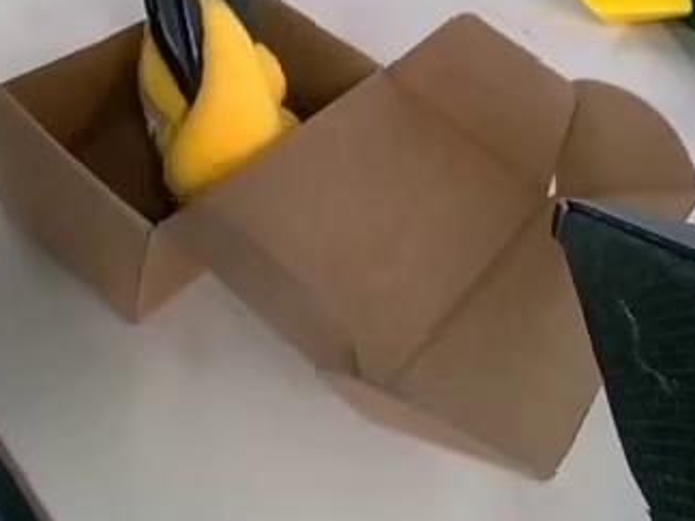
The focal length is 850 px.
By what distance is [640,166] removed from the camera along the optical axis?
35.0cm

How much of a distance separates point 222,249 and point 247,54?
8.4cm

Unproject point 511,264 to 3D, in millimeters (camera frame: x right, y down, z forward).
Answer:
(61, 1, 332)

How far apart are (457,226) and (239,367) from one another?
3.89 inches

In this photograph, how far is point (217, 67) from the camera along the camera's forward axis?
0.318 metres

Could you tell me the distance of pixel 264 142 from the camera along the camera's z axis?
326mm

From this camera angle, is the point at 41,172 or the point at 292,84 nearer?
the point at 41,172

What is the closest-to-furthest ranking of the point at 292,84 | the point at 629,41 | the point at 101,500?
the point at 101,500 → the point at 292,84 → the point at 629,41

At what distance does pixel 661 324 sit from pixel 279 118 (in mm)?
266

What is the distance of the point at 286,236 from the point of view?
0.293 metres

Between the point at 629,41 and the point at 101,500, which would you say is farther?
the point at 629,41

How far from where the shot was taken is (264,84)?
334 mm

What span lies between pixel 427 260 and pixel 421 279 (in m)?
0.010

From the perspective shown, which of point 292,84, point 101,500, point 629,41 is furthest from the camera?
point 629,41

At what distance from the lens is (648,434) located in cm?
9.1

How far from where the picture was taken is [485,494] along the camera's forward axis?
30.7 centimetres

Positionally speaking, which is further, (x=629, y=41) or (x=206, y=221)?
(x=629, y=41)

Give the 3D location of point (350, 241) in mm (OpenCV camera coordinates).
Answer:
(0, -7, 304)

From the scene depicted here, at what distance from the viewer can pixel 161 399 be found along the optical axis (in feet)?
0.980

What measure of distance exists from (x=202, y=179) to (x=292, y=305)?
2.69 inches

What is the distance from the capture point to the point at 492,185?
352 millimetres

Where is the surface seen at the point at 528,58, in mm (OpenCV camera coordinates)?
(72, -82, 346)

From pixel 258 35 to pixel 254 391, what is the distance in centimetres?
16.7
